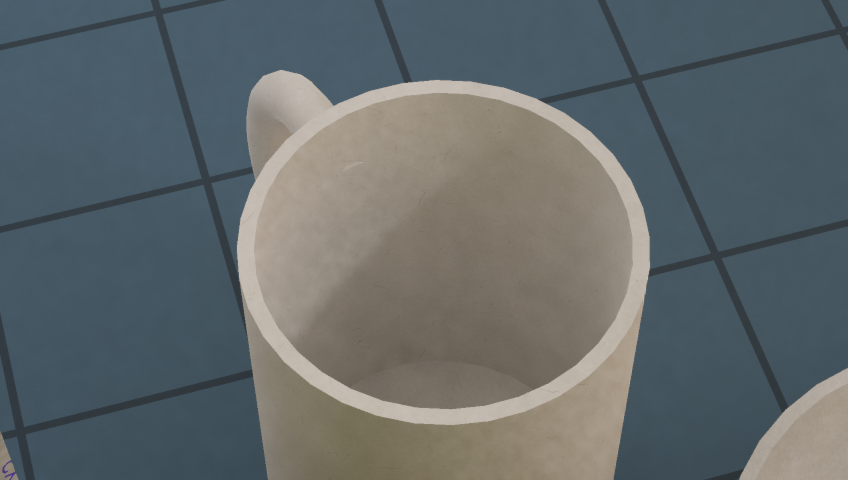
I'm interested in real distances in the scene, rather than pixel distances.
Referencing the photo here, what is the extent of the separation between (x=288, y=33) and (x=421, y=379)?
0.11 m

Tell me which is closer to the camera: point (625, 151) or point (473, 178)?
point (473, 178)

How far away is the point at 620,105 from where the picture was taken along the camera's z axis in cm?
50.2

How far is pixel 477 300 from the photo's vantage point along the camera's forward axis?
17.06 inches

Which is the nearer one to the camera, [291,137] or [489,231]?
[291,137]

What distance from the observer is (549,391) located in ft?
1.11

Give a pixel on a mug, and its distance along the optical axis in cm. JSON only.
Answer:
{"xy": [437, 284], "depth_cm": 43.0}

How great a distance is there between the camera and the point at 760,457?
16.30 inches

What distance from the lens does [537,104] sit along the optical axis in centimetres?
37.3

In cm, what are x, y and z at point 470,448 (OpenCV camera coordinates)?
(0.8, 3.6, 34.3)

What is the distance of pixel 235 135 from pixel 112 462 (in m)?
0.09

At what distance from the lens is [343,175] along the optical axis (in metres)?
0.39

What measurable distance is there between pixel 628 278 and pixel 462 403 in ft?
0.32

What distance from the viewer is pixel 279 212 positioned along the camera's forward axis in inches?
14.69

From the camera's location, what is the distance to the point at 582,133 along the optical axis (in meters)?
0.37

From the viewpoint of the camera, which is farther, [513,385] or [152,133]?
[152,133]

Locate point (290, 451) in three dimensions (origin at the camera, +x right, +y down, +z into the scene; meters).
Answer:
(-0.025, 0.039, 0.372)

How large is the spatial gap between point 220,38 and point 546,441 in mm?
199
